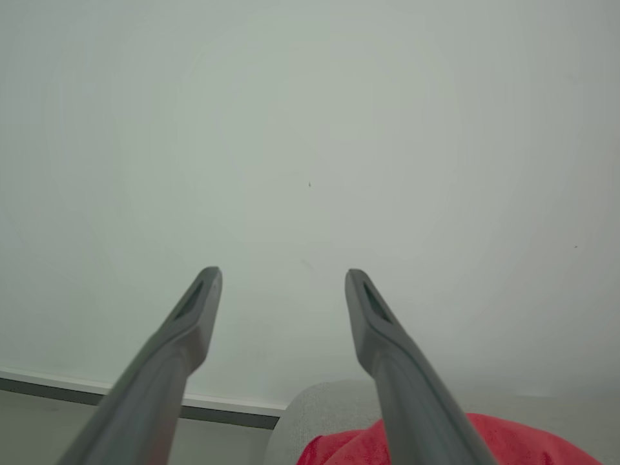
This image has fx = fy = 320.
- What depth would a depth sensor at the camera report for the wall @ 282,274 in centimeters? Return JSON.
- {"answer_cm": 64.0}
- What's the depth of point 26,284 in this frame in centimeters? Return JSON.
- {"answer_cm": 62.3}
- How far does point 240,151 lie from the point of view of this shot in centimeters? Return JSON.
- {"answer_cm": 58.4}
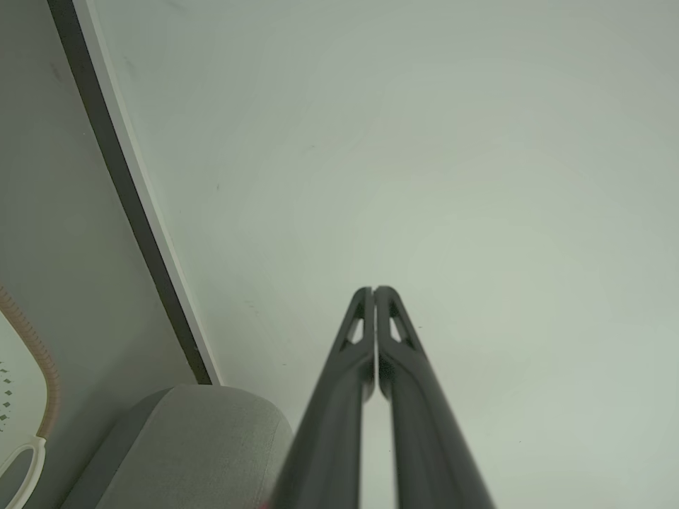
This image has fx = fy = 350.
- What depth would a depth sensor at the camera report for point 623,292 in centimeters? Return JSON.
- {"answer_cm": 67.6}
- What's the depth of point 199,181 in this frame in centimeters? Return JSON.
- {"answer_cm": 65.9}
- How far does point 6,215 lie from the point of view of this shot in centimeters? Return JSON.
- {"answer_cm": 48.9}
